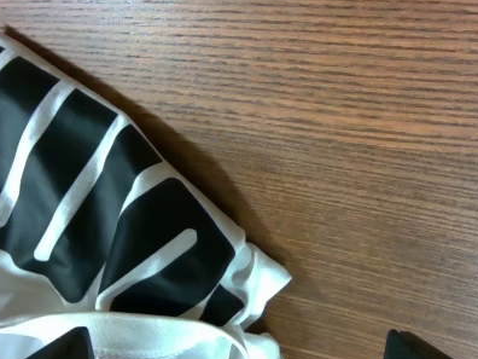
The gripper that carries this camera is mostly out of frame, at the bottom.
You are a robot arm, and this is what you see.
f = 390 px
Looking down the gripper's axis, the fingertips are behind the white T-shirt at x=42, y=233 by 7.9 cm.
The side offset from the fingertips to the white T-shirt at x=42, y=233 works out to 9.1 cm left.
